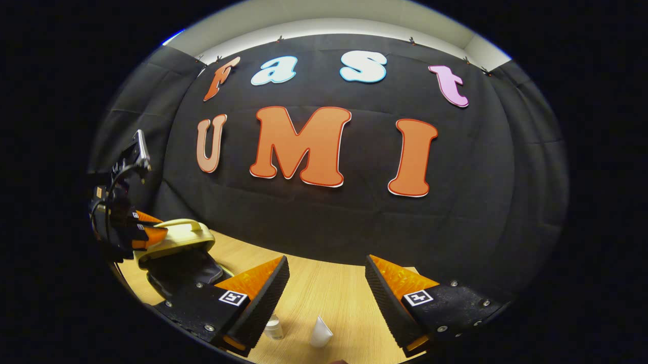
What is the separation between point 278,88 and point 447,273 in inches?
46.79

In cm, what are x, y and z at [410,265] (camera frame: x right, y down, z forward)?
(35.9, 38.8, 51.8)

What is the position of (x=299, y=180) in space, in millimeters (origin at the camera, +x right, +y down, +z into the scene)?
(-82, -6, 548)

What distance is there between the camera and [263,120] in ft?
1.811

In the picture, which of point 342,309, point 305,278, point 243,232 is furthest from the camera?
point 243,232

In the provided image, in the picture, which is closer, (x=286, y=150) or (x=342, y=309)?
(x=342, y=309)

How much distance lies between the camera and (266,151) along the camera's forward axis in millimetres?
557

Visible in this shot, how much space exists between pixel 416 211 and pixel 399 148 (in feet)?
0.812

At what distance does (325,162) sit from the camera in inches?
20.58

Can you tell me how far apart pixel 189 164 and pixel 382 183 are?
3.044 feet

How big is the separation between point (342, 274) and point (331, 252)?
0.357 feet

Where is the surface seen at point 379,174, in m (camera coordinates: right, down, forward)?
(0.178, -0.027, 0.499)

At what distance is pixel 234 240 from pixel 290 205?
401mm

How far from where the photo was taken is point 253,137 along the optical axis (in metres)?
0.566

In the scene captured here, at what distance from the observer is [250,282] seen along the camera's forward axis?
0.086 meters

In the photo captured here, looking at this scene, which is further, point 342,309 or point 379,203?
point 379,203

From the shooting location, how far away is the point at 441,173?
0.457m

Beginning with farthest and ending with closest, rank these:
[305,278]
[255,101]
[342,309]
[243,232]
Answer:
[243,232], [255,101], [305,278], [342,309]

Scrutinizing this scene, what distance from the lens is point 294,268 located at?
527 millimetres

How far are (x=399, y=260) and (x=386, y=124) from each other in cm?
57.4

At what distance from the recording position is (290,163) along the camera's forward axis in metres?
0.544

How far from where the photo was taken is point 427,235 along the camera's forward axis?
0.489 meters
